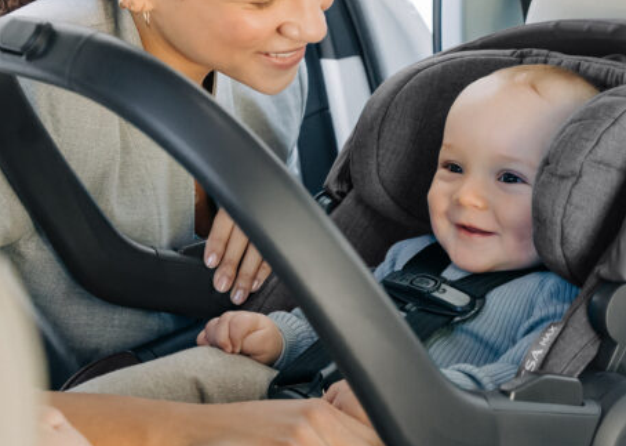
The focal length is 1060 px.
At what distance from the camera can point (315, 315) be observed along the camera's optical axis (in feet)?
2.18

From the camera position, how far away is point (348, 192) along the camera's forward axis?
1567mm

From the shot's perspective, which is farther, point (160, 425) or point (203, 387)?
point (203, 387)

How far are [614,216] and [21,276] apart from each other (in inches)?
29.3

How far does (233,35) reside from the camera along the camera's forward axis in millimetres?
1294

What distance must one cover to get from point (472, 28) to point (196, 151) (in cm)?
189

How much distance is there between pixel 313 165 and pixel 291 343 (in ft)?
3.82

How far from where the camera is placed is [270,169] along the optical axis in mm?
655

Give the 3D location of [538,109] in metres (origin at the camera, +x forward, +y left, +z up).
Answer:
(1.34, -0.29, 0.15)

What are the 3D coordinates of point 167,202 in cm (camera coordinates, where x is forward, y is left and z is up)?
(149, 20, 3)

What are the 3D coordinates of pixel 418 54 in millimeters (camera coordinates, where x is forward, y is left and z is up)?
(2395, -242, 386)

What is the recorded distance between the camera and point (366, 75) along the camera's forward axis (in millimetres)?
2481

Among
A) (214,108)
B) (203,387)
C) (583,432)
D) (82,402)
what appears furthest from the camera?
(203,387)

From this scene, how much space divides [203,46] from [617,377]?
0.66 metres

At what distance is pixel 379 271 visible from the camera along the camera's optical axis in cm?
154

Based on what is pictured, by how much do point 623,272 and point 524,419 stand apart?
0.79 ft

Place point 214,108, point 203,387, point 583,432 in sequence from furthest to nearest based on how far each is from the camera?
point 203,387
point 583,432
point 214,108

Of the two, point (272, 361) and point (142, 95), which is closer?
point (142, 95)

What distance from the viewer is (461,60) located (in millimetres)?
1462

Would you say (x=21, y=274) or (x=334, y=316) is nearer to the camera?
(x=334, y=316)

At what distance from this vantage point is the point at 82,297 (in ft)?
4.69

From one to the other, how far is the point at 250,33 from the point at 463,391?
2.13ft

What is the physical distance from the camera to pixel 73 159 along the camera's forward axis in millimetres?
1373
